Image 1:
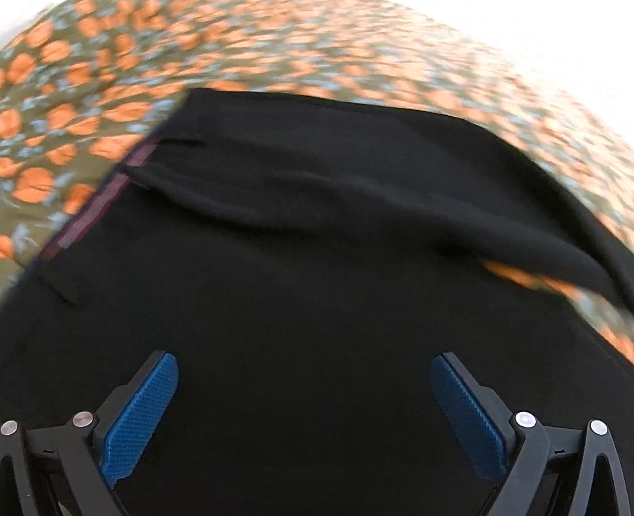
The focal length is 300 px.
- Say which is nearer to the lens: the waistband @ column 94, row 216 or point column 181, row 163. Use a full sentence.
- Of the waistband @ column 94, row 216 and point column 181, row 163, the shallower in depth is the waistband @ column 94, row 216.
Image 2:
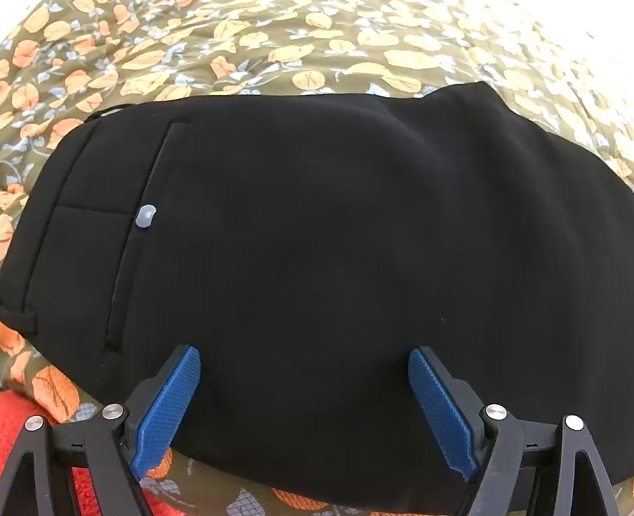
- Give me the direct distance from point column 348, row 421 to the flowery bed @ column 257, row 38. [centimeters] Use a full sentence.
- Going straight from point column 348, row 421 to the flowery bed @ column 257, row 38 covers 35.6 centimeters.
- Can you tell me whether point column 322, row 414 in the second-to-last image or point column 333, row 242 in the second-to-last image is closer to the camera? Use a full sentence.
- Of the two, point column 322, row 414 in the second-to-last image and point column 333, row 242 in the second-to-last image, the one nearest the camera is point column 322, row 414 in the second-to-last image.
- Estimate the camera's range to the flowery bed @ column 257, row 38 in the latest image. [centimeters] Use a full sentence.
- The flowery bed @ column 257, row 38 in the latest image appears at a camera distance of 26.9 centimeters.
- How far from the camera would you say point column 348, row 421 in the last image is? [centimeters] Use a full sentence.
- The camera depth at point column 348, row 421 in the last image is 10.5 centimeters.
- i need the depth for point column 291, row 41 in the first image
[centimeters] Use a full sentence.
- The camera depth at point column 291, row 41 in the first image is 45.9 centimeters.
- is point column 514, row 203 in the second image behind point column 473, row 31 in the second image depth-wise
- No.
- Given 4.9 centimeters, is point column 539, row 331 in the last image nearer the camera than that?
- No.
